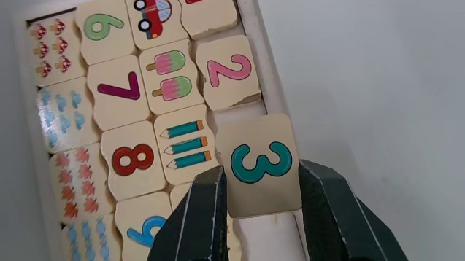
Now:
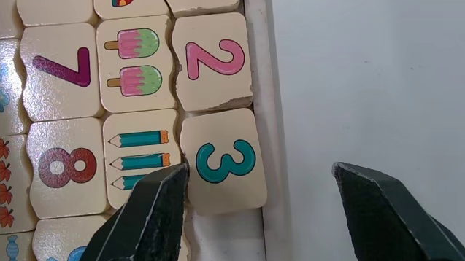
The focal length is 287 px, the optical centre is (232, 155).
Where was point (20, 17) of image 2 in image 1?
[84, 60]
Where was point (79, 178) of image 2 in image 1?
[142, 166]
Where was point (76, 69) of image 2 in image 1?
[128, 88]
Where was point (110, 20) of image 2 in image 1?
[147, 49]
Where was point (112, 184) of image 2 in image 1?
[167, 166]
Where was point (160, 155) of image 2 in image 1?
[199, 139]
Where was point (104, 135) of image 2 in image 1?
[155, 132]
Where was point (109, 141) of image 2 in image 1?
[160, 135]
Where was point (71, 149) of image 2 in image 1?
[133, 146]
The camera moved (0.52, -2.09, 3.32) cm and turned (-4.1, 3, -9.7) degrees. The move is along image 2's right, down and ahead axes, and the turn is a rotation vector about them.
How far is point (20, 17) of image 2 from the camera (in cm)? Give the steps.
Same point in image 1: (84, 60)
Lens distortion: small
Without the rotation = (84, 60) rotated by (4.1, -3, 9.7) degrees = (81, 7)
Parallax in x = 81 - 20 = 61 px
Pixels from centre = 81 - 232 = -151 px
Depth = (focal length × move right - pixels from centre × move ahead) / parallax = (287 × 0.52 - (-151) × 3.32) / 61 = (149.24 - (-501.32)) / 61 = 650.56 / 61 = 10.7 cm
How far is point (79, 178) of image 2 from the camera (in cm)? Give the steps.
Same point in image 1: (142, 166)
Lens distortion: small
Without the rotation = (142, 166) rotated by (4.1, -3, 9.7) degrees = (126, 129)
Parallax in y = 129 - 178 = -49 px
Pixels from centre = 129 - 155 = -26 px
Depth = (focal length × move down - pixels from centre × move ahead) / parallax = (287 × (-2.09) - (-26) × 3.32) / (-49) = (-599.83 - (-86.32)) / (-49) = -513.51 / (-49) = 10.5 cm
